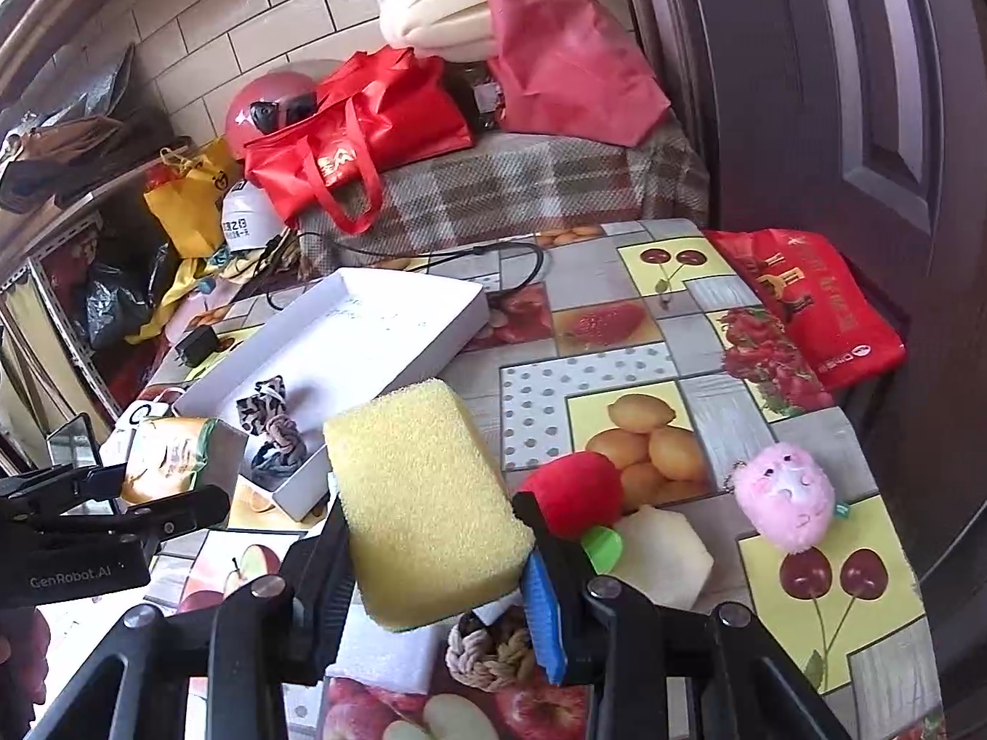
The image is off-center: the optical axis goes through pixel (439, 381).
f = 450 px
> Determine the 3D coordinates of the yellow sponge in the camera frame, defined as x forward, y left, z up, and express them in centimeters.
(10.0, -0.1, -3.7)
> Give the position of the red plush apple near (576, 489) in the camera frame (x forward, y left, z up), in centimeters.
(23.5, -7.7, -5.7)
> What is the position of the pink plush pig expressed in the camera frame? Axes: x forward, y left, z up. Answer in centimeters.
(19.7, -20.4, -6.6)
